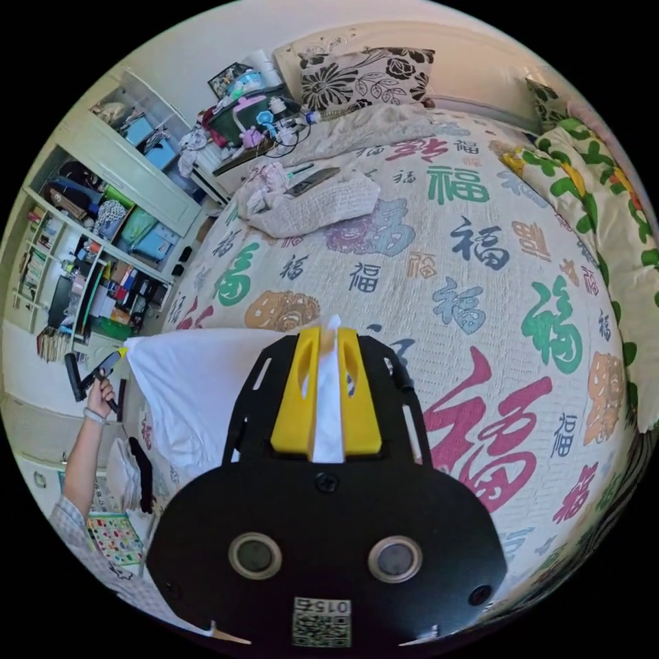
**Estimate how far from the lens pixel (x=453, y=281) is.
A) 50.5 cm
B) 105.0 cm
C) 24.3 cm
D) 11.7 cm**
C

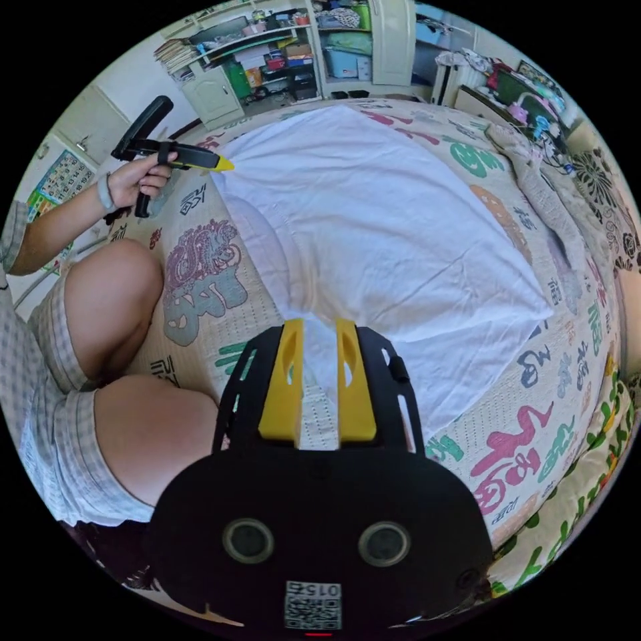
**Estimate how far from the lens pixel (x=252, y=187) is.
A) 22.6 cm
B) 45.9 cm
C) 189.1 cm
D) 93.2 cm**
A

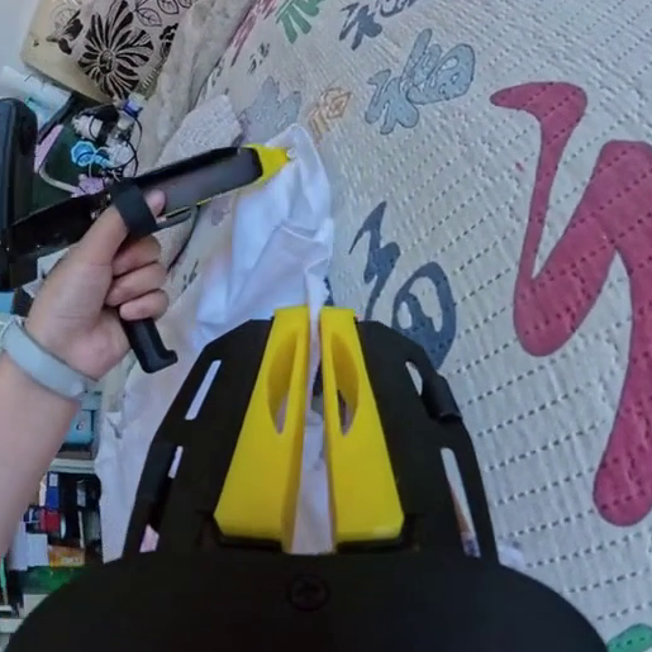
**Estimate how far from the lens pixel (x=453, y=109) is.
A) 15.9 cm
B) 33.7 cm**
A

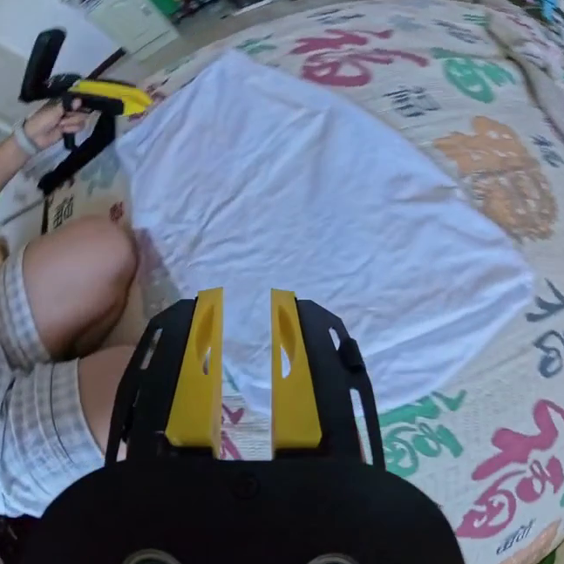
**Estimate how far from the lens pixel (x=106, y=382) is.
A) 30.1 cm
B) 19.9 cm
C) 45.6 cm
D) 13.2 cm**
B

